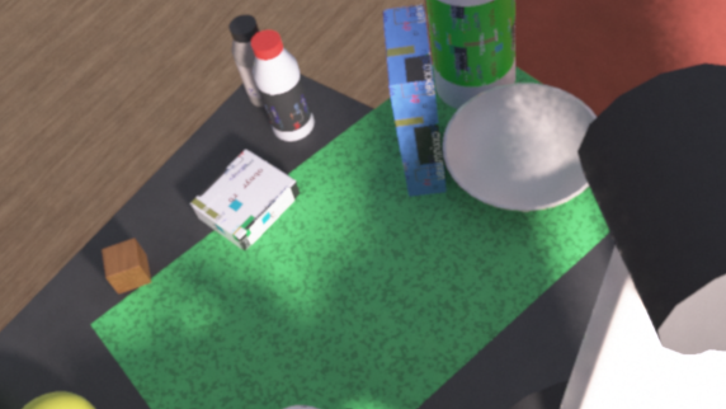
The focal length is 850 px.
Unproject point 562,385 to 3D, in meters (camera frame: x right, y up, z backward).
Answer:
(0.121, -0.109, -0.519)

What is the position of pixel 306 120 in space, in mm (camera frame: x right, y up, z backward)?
(-61, 92, -916)

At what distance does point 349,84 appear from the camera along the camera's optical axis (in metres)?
2.215

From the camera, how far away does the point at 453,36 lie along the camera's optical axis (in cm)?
82.6

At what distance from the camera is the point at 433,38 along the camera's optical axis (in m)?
0.859

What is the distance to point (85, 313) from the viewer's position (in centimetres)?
84.5

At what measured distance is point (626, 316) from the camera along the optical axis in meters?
0.423

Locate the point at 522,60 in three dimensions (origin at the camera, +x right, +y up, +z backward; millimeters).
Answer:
(238, 216, -1256)

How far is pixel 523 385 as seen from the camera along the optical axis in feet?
2.430

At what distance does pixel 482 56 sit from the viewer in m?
0.844

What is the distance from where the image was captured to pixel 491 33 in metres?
0.822

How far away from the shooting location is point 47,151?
88.07 inches
